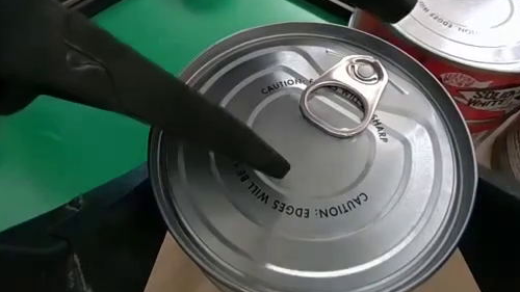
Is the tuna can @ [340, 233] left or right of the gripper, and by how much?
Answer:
I'd say 0.3 cm to the right.
